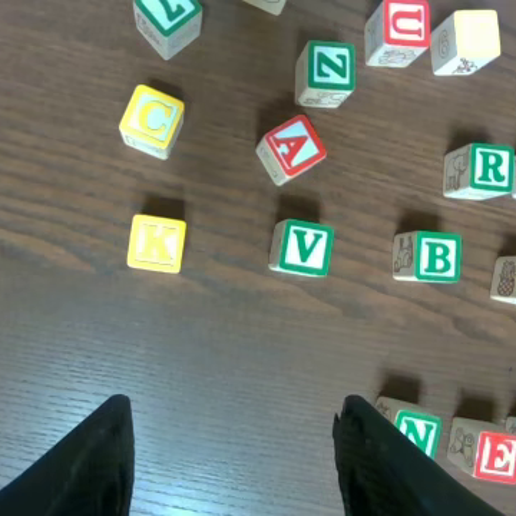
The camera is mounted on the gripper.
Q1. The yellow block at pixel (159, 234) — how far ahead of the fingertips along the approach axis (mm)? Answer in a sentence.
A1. In the gripper's forward direction, the gap from the tips to the yellow block at pixel (159, 234) measures 172 millimetres.

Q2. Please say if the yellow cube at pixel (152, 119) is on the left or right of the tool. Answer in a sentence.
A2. Relative to the gripper, the yellow cube at pixel (152, 119) is on the left.

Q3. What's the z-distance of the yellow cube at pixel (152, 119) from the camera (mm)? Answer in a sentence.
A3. Looking through the camera, the yellow cube at pixel (152, 119) is about 266 millimetres away.

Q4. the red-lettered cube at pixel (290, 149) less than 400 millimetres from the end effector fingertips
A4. Yep.

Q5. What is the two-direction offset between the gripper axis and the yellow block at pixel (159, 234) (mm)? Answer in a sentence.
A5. To line the gripper up with the yellow block at pixel (159, 234) in its own frame, it should move 40 millimetres to the left and 32 millimetres down.

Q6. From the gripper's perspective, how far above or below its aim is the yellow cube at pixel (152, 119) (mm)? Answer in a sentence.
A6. On the wrist cam picture, the yellow cube at pixel (152, 119) is away from where the fingers aim, vertically, by 26 millimetres up.

